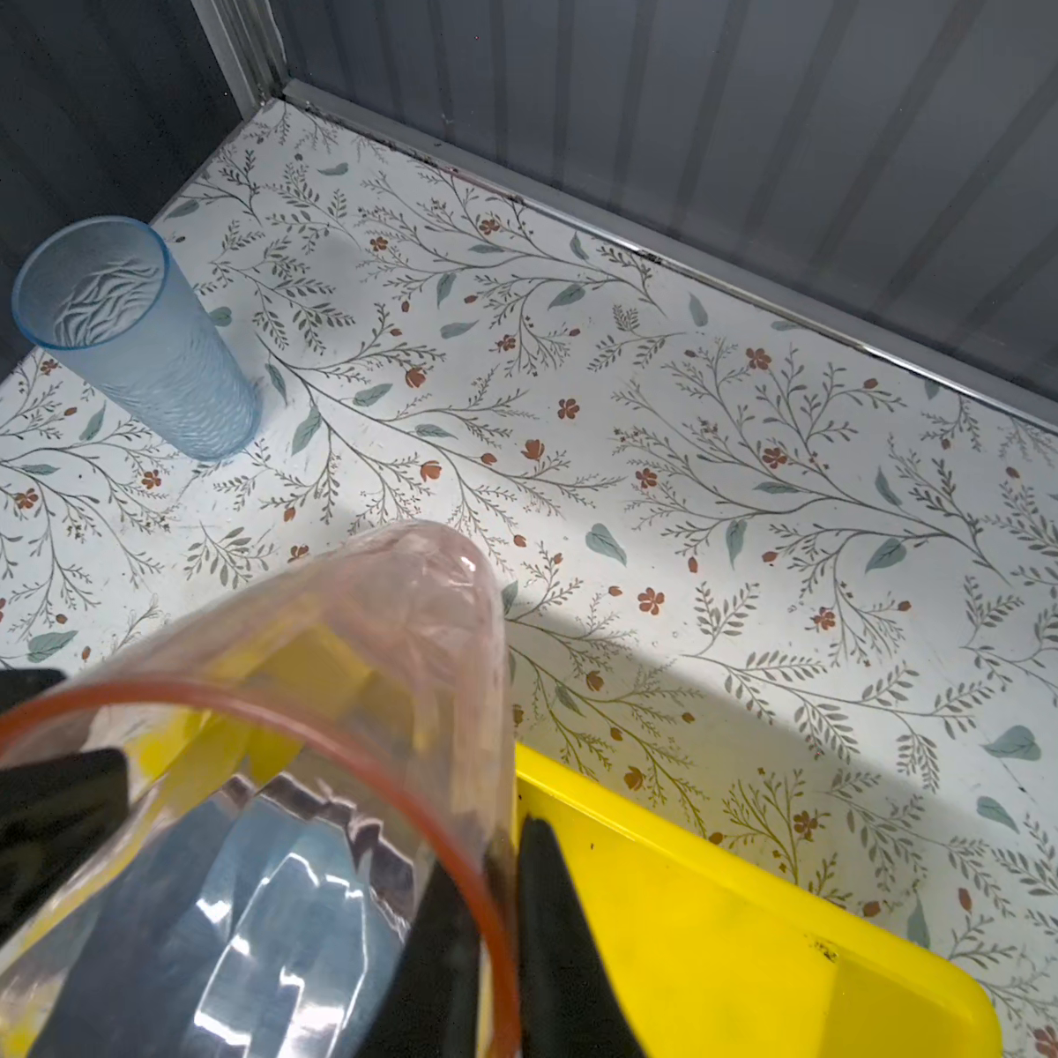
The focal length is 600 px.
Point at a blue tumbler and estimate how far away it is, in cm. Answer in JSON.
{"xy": [134, 338], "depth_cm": 30.7}
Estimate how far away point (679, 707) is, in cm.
35.9
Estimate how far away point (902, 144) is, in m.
0.364
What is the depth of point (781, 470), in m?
0.409
